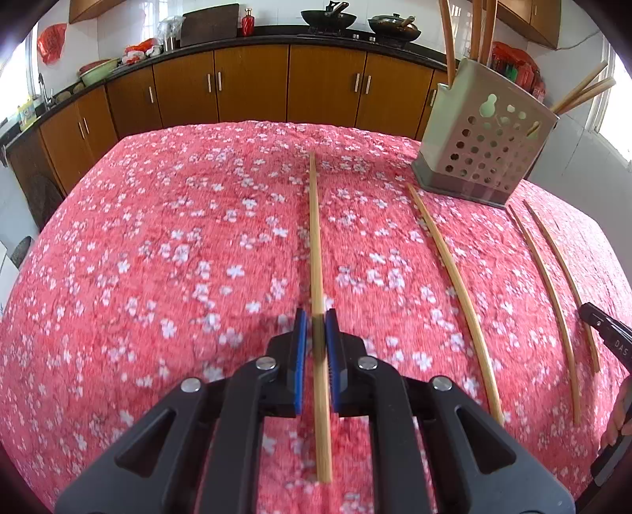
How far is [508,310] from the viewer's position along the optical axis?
14.0cm

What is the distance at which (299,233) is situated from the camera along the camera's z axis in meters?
0.17

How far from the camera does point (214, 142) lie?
247mm

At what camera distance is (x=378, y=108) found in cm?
109.6

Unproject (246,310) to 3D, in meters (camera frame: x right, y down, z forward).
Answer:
(-0.038, 0.029, 0.129)

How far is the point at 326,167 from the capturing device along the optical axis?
22.5 cm

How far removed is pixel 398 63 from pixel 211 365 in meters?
1.37

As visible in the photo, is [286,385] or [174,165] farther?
[174,165]

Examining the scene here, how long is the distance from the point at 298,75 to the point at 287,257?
3.930 ft

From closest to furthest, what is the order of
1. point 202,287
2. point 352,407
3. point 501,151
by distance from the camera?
point 352,407 < point 202,287 < point 501,151

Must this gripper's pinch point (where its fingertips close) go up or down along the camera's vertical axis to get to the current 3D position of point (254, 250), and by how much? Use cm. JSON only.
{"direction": "up", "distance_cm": 4.0}

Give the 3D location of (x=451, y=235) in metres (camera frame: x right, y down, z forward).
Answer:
(0.117, -0.020, 0.186)

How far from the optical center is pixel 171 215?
0.555ft

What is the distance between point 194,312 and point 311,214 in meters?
0.11

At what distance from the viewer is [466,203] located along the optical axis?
0.22m

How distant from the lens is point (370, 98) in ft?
3.44

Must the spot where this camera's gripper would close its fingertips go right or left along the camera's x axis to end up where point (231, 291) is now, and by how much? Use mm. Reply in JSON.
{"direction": "left", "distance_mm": 48}

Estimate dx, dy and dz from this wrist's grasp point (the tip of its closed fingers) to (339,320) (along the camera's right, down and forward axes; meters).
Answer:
(0.014, -0.001, 0.000)

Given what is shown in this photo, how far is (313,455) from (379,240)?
14.3 centimetres

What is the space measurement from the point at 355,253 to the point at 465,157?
152 millimetres

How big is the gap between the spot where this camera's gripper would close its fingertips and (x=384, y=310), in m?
0.04

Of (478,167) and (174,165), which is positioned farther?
(174,165)

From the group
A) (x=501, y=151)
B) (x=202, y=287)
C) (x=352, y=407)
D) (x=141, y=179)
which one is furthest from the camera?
(x=141, y=179)

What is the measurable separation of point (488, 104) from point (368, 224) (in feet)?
0.51

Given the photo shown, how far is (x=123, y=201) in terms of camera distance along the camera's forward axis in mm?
177

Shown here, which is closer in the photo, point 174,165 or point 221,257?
point 221,257

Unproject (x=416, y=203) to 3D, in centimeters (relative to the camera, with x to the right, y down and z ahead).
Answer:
(9.2, -4.9, 20.3)
